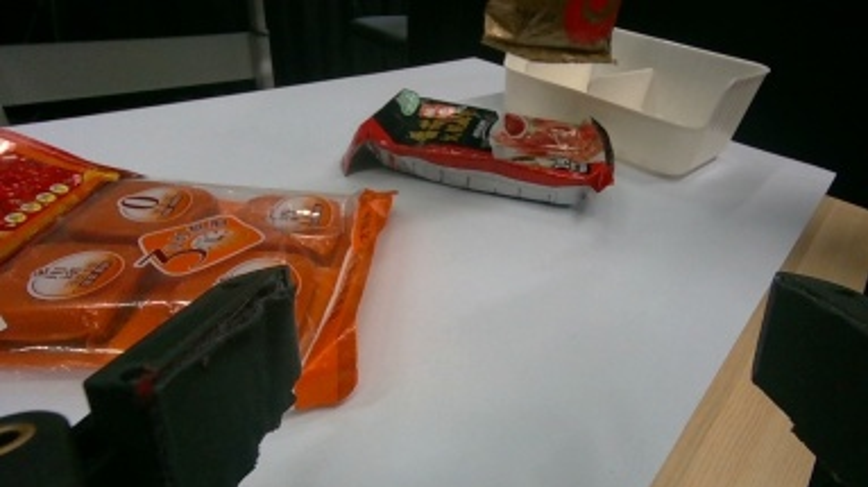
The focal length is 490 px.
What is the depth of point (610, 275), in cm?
31.2
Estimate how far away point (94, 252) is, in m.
0.229
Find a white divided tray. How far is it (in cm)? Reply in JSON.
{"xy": [669, 98], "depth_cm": 53.2}
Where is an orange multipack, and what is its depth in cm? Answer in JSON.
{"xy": [157, 236], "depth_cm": 24.7}
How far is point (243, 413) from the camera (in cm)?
7.3
